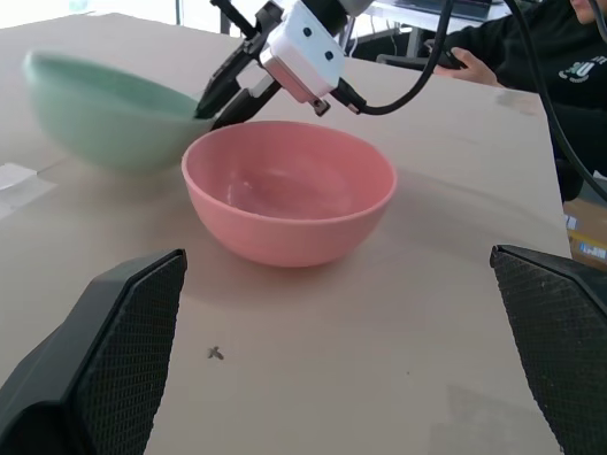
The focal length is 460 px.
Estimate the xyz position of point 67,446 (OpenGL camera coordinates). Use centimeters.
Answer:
(-3.1, -2.9, -5.8)

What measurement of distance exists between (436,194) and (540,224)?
8.9 centimetres

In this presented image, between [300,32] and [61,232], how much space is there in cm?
21.1

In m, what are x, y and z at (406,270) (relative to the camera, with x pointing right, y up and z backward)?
(0.070, -0.029, -0.309)

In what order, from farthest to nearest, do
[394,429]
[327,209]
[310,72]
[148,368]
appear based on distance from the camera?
[327,209]
[310,72]
[394,429]
[148,368]

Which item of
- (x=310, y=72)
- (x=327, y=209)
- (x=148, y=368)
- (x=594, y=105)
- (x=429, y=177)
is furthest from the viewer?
(x=594, y=105)

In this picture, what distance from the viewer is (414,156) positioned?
0.465 meters

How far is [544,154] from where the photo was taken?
0.503 meters

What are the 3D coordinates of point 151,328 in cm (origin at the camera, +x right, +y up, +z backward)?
(-2.7, -1.8, -8.1)

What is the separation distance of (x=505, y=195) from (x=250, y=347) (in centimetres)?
29.0

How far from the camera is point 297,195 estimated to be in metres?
0.358

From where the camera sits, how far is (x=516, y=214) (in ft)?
1.283

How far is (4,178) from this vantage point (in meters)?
0.364

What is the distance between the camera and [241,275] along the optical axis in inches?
11.35

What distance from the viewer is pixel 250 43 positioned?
318 mm

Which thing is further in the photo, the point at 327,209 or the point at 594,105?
the point at 594,105

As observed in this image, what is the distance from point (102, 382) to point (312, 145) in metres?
0.308

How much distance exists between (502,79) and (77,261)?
0.927 metres

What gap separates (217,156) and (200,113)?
49 mm

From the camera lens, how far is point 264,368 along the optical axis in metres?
0.236

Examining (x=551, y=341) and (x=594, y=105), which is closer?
(x=551, y=341)

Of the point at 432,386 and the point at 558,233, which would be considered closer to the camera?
the point at 432,386

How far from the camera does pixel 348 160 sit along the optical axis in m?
0.344
